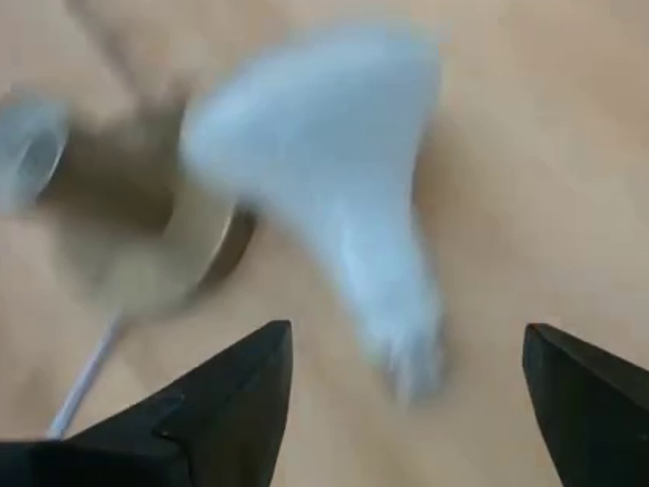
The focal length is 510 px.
The estimated depth of the point at (329, 366) from the camera is 7.9 inches.
Ranking the point at (219, 67) and the point at (617, 36) by depth, the farther comes out as the point at (219, 67).
The front-to-back separation from the point at (559, 19) back to the point at (253, 22) is 1.9 inches.
When the point at (384, 351) and the point at (272, 31) are compared by camera distance, the farther is the point at (272, 31).
Measured point to point, the point at (559, 19) and the point at (329, 366) are 6.7 inches apart.
Taking depth into account, the point at (384, 351) and the point at (219, 67) are 6.4 inches apart.
